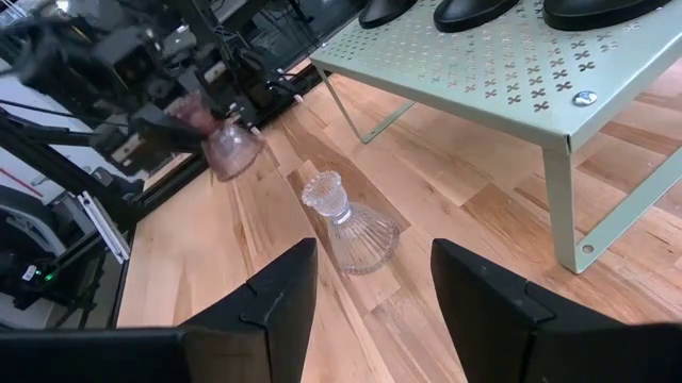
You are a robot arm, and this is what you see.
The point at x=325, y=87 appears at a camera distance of 0.695 meters.
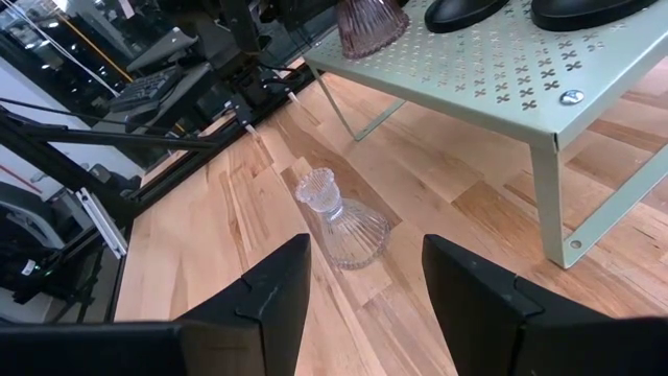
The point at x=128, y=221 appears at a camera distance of 0.720 meters.
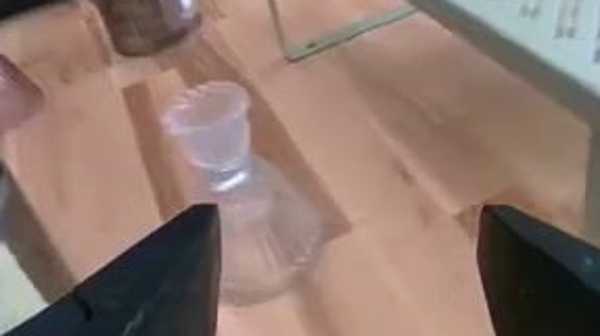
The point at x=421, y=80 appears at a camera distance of 0.439 meters.
